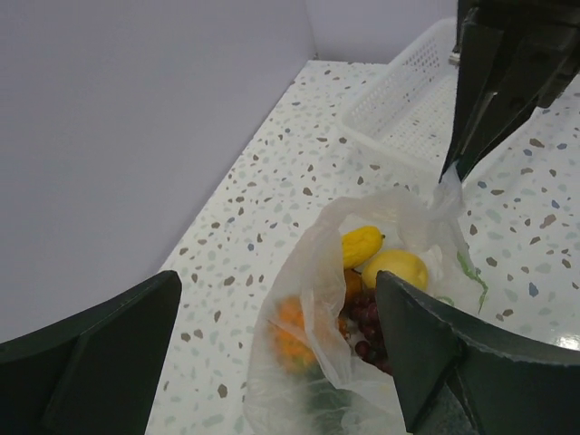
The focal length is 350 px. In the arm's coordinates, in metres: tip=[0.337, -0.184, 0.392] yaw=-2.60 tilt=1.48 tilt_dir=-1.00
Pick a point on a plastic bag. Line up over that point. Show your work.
Plastic bag: pixel (294, 393)
Where the gripper would land: (377, 410)
Gap right in the image ≈ -0.091 m
Gap up in the image ≈ 0.016 m
Image right, in the arm's axes = (cos(yaw), sin(yaw)) = (cos(-2.60), sin(-2.60)) = (-0.857, -0.516)
Image up, in the arm's axes = (-sin(yaw), cos(yaw)) = (0.516, -0.857)
Move = gap right × image right + gap up × image up = -0.091 × (-0.857, -0.516) + 0.016 × (0.516, -0.857) = (0.086, 0.033) m
Goal = tip + move = (0.337, -0.184) + (0.086, 0.033) = (0.423, -0.151) m
Distance to move = √(0.086² + 0.033²) = 0.092 m
Lined up before the move (within 0.02 m)? 0.092 ≥ 0.02, so no
